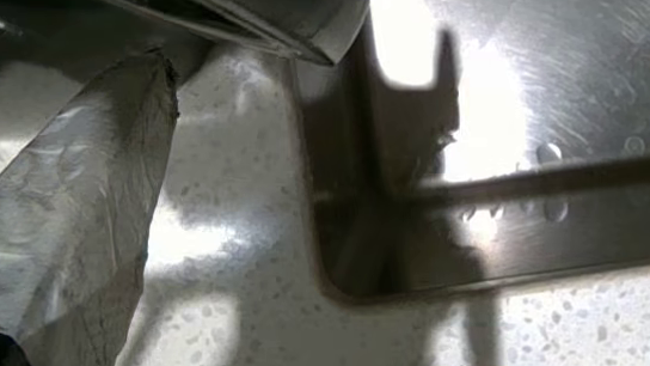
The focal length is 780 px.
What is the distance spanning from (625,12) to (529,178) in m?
0.119

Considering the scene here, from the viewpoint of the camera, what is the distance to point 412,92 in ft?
1.575

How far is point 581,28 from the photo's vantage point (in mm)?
467

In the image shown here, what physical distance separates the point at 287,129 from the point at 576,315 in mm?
124

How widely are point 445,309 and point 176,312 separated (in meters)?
0.097

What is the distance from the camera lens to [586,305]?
278mm

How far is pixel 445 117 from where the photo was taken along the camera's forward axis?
1.579ft

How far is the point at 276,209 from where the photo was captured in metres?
0.287

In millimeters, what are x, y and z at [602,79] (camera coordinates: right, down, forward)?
(174, -64, 472)

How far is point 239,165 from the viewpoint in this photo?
0.942ft

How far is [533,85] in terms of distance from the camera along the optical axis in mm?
476

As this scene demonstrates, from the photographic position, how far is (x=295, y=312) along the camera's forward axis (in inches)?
11.36

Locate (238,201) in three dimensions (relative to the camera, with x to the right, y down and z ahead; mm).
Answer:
(-31, 6, 288)

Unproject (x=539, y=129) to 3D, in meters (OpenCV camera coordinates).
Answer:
(0.134, -0.033, 0.480)

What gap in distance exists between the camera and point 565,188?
0.473 m
